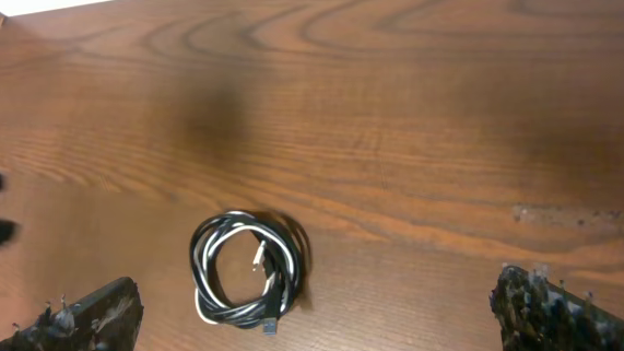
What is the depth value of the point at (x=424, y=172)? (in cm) 34.2cm
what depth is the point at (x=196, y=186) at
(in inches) 17.4in
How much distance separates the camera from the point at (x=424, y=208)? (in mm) 332mm
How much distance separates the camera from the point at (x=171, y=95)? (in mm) 511mm
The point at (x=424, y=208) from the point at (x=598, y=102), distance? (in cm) 17.1cm
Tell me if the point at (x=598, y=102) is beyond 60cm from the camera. no
